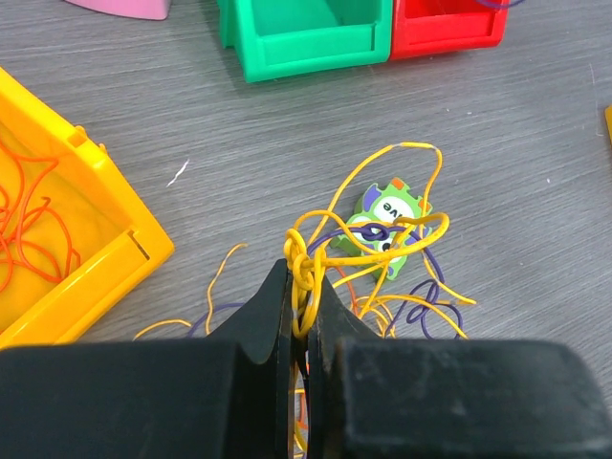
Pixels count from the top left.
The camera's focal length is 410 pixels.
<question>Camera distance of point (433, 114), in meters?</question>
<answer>0.357</answer>
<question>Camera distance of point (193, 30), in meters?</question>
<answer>0.331</answer>
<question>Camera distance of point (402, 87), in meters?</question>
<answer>0.359</answer>
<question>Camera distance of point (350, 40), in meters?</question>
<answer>0.311</answer>
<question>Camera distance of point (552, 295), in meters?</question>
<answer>0.316</answer>
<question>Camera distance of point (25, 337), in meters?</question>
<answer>0.192</answer>
